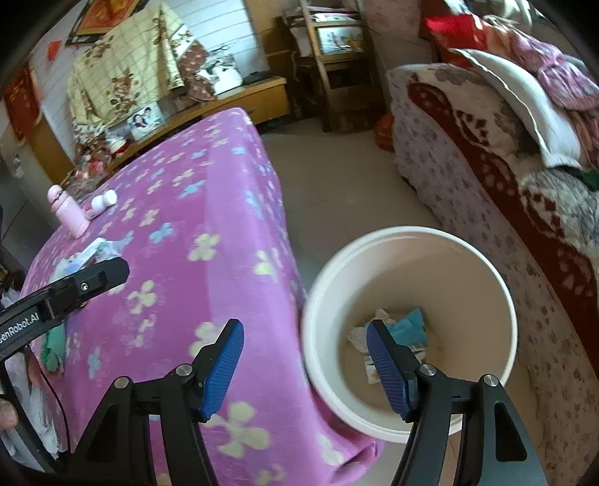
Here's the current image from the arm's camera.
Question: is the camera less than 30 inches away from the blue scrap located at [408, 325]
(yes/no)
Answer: yes

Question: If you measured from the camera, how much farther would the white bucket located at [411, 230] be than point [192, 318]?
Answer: about 4.0 inches

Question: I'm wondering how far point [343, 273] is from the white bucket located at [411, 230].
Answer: about 4.3 inches

